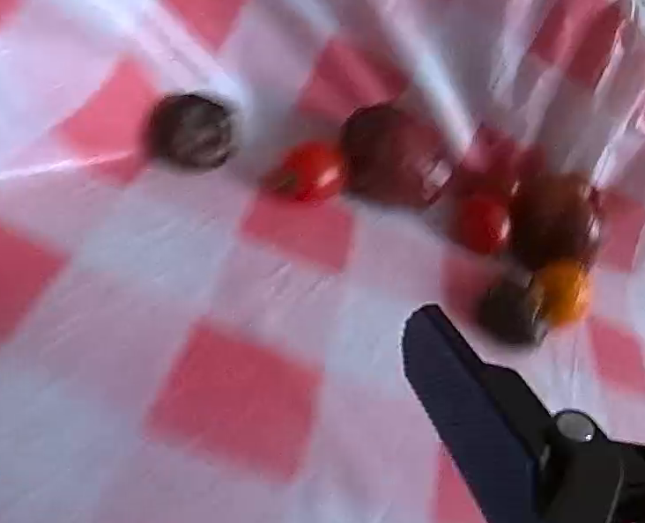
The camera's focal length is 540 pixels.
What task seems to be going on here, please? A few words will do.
Possibly picking up small round fruits
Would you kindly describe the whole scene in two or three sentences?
Several small, round, tomato-like items in red, dark red, brownish and orange-yellow lie on a shiny red and white checked covering. Part of a dark gripper reaches in from the lower right. The covering is wrinkled towards the top, and the picture is a little blurry.
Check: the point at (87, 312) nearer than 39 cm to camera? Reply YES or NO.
YES
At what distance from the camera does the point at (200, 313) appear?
Looks like 21.6 cm.
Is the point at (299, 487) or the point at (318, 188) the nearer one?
The point at (299, 487) is closest.
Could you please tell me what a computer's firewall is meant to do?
Block unwanted network traffic
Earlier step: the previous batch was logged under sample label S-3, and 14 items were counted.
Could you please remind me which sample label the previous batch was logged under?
The previous batch was logged under sample label S-3.
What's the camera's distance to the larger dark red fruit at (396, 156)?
28.2 cm, roughly.
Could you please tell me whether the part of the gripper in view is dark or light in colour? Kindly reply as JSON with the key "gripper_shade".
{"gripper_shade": "dark"}
